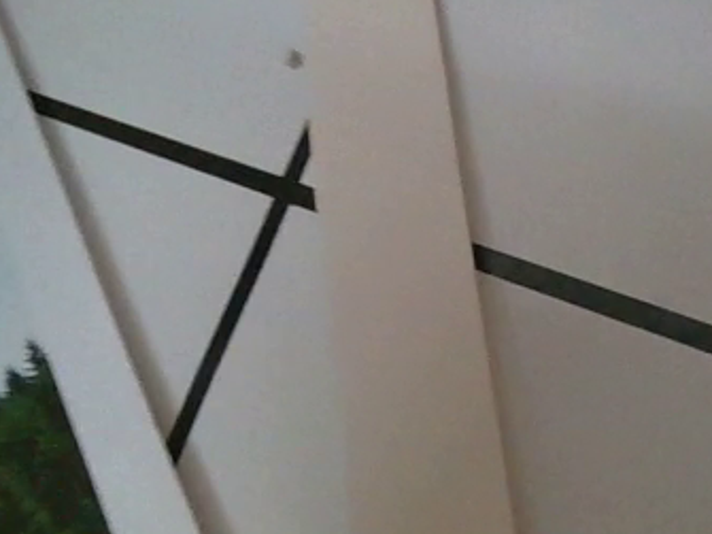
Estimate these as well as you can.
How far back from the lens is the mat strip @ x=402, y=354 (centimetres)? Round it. 13cm
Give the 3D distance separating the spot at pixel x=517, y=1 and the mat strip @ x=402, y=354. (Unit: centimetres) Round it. 6cm
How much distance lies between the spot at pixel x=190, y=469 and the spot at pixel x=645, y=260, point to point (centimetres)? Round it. 8cm
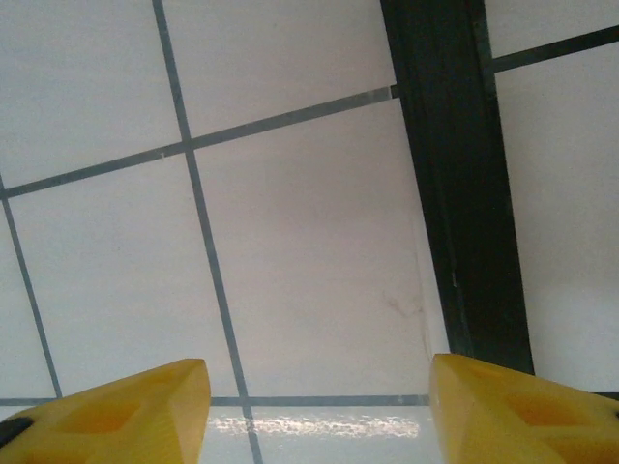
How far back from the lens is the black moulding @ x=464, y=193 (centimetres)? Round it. 11cm
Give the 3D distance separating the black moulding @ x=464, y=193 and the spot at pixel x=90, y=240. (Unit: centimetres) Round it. 15cm
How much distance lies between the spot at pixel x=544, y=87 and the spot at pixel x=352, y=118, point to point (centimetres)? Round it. 5cm
